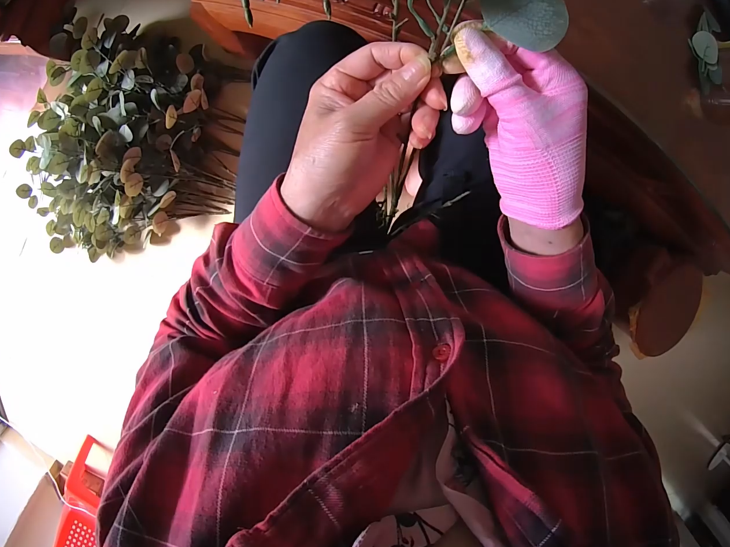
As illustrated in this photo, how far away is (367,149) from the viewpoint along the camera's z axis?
0.20 metres

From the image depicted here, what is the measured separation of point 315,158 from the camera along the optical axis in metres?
0.20

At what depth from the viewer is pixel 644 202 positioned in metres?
0.51

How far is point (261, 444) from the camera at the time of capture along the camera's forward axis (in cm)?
14.9

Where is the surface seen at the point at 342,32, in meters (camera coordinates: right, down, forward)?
(-0.027, -0.260, 0.319)

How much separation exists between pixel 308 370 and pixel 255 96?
306 mm

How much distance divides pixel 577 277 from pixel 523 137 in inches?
4.70

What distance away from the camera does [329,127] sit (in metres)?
0.19

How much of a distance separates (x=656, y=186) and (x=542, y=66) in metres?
0.47

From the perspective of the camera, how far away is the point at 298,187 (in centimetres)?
20.9

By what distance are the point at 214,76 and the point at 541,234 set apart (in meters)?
0.78

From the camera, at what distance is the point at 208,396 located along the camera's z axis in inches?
7.10

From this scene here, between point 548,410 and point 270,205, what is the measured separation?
0.21 metres

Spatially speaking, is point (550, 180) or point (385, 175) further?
point (385, 175)

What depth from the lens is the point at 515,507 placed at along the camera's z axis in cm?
12.5

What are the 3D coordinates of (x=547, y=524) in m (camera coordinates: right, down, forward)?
(0.080, 0.111, 0.112)

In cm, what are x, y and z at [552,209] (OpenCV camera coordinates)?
(10.9, -3.8, 18.4)

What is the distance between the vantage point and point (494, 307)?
24.7 cm

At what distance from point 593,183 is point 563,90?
56.7cm
